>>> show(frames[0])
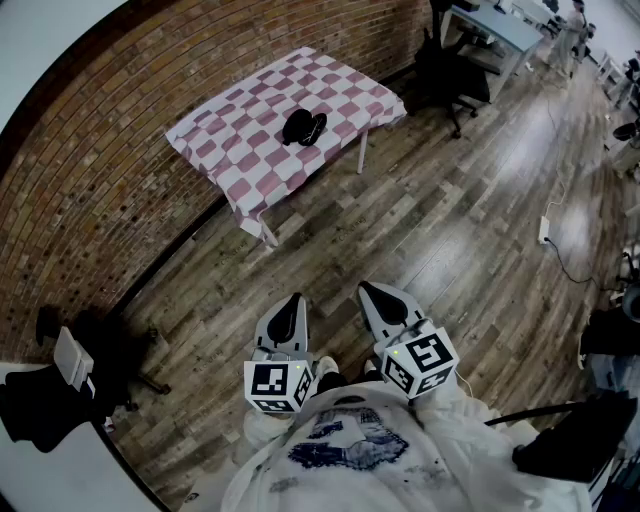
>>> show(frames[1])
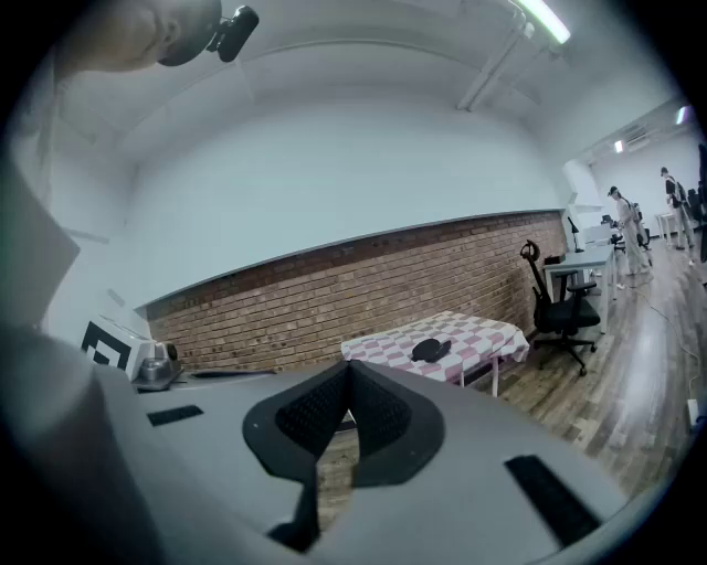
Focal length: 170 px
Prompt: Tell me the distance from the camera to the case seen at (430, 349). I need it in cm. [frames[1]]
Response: 66.7 centimeters.

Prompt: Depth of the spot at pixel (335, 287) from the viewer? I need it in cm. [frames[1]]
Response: 113.3 centimeters.

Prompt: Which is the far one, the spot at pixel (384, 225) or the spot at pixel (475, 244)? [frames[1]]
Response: The spot at pixel (475, 244).

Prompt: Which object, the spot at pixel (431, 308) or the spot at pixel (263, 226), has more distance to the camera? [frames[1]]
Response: The spot at pixel (431, 308).

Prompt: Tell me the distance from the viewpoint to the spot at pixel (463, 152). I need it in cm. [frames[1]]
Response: 113.2 centimeters.

